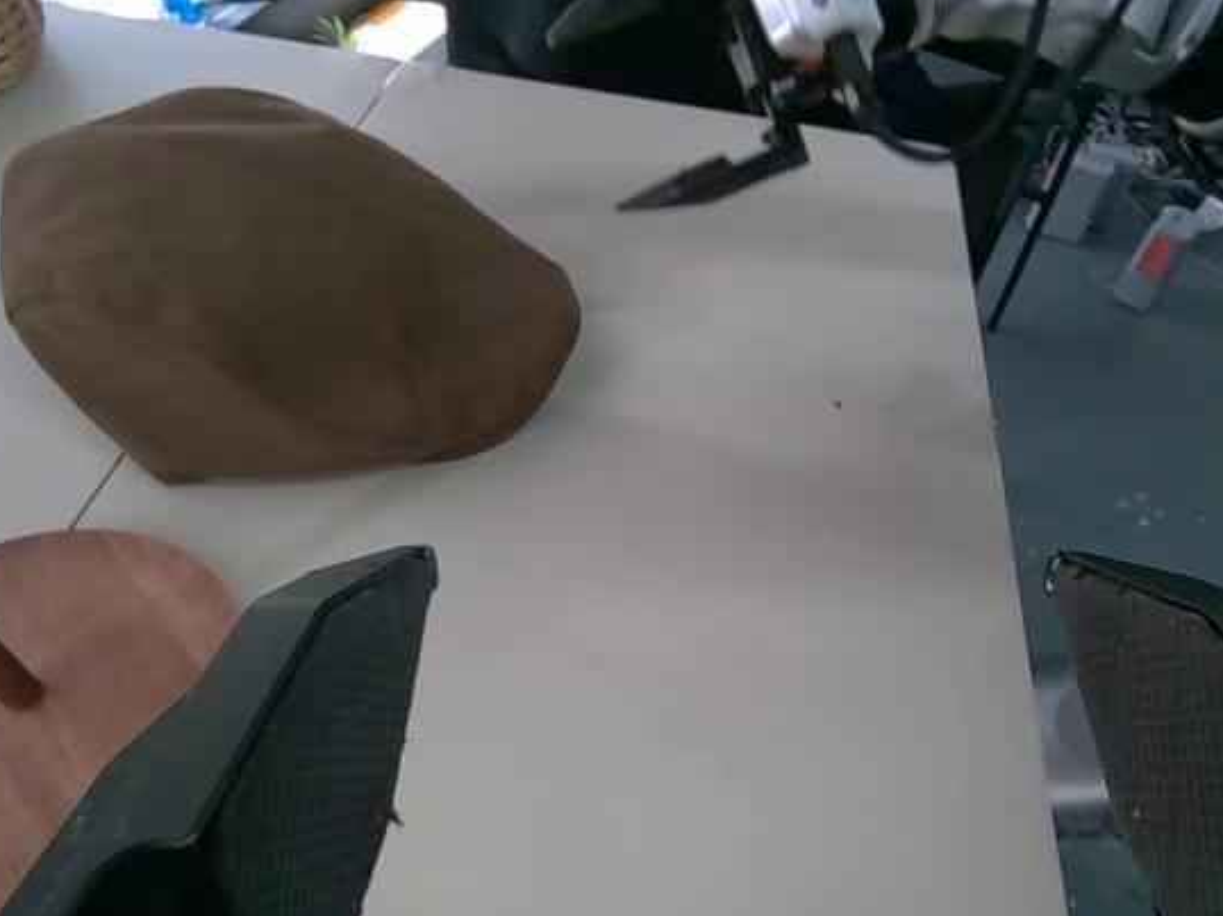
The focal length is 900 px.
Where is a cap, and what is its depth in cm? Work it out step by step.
Location: (273, 303)
Edge pixels: (3, 295), (557, 267)
Apparent size = sqrt((557 - 3)**2 + (295 - 267)**2) = 555 px
Real size ~ 22.2 cm
Depth = focal length * real size / apparent size = 900 * 22.2 / 555 = 36.0 cm
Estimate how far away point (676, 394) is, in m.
0.426
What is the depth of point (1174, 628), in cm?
7.9
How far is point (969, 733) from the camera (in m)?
0.322
